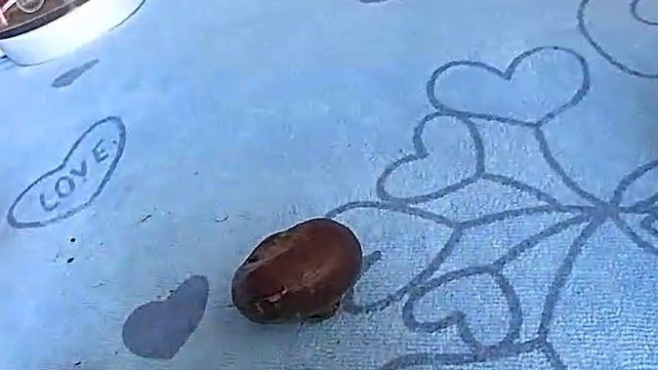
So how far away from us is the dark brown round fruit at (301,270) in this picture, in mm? approx. 175 mm
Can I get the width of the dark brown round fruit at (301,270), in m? approx. 0.04 m
